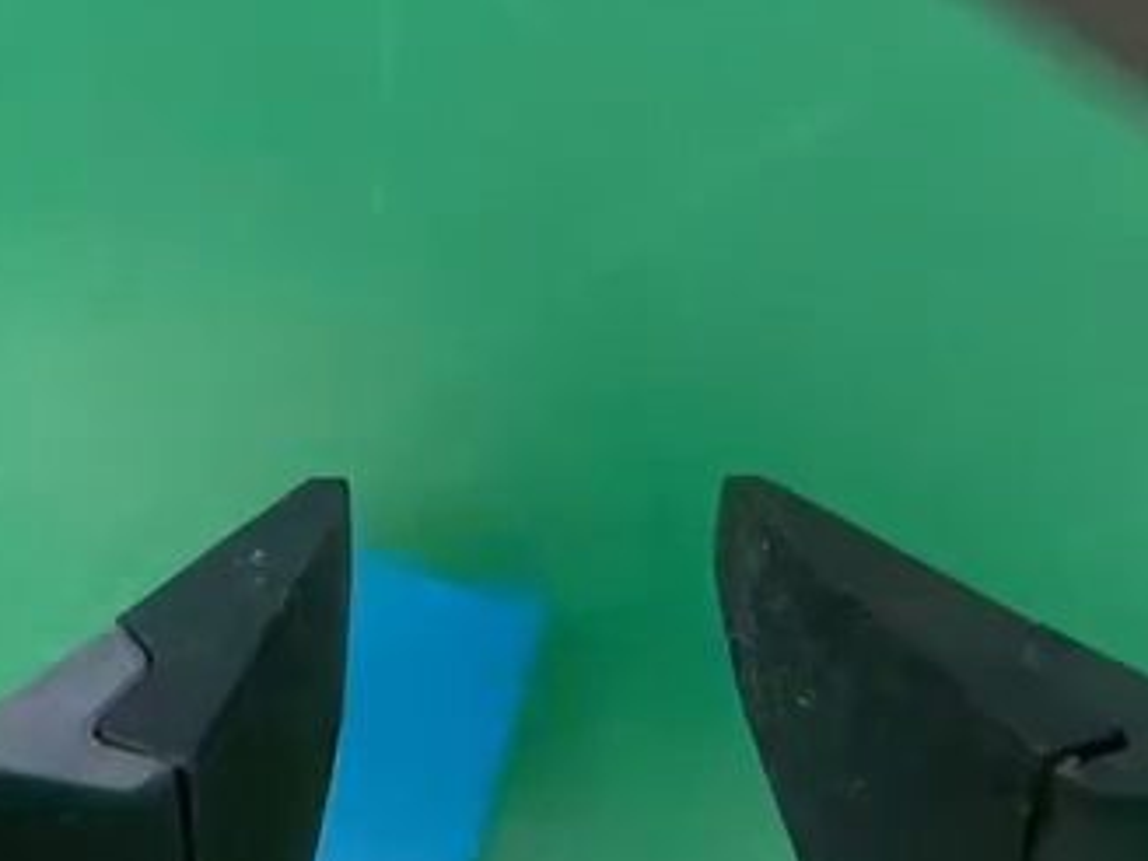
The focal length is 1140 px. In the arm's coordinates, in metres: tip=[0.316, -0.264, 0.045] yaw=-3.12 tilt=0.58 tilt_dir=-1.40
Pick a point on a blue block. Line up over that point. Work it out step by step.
Blue block: at (425, 757)
Spot straight below the gripper: (541, 562)
Offset right in the picture ≈ -0.016 m
Offset up in the picture ≈ -0.024 m
Picture right, in the arm's axes = (cos(yaw), sin(yaw)) = (cos(-3.12), sin(-3.12)) = (-1.000, -0.022)
Picture up, in the arm's axes = (-sin(yaw), cos(yaw)) = (0.022, -1.000)
Move = offset right · picture right + offset up · picture up = -0.016 · (-1.000, -0.022) + (-0.024) · (0.022, -1.000) = (0.015, 0.024) m
Goal = tip + move = (0.316, -0.264) + (0.015, 0.024) = (0.331, -0.240) m
Distance to move = √(0.015² + 0.024²) = 0.028 m
Lined up before the move (within 0.02 m)? 0.028 ≥ 0.02, so no
